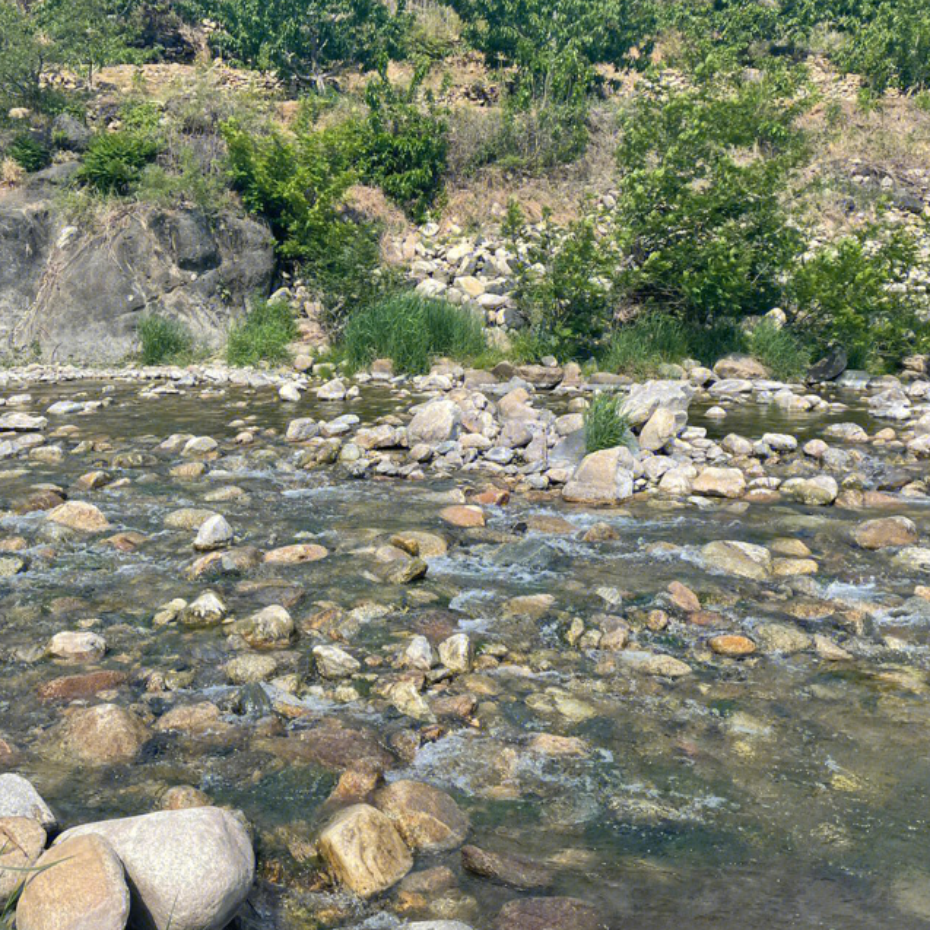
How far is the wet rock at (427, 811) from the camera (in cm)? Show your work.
Endpoints: (395, 780), (453, 848)
Physical size ≈ 26.9 cm
Apparent size = √((453 − 395)² + (848 − 780)²) = 89 px
Focal length ≈ 960 px
Distance from the camera = focal length × physical size / apparent size = 960 × 26.9 / 89 = 290.2 cm
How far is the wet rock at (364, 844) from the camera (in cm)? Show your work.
Endpoints: (340, 810), (385, 889)
Physical size ≈ 25.6 cm
Apparent size = √((385 − 340)² + (889 − 810)²) = 91 px
Distance from the camera = focal length × physical size / apparent size = 960 × 25.6 / 91 = 270.1 cm
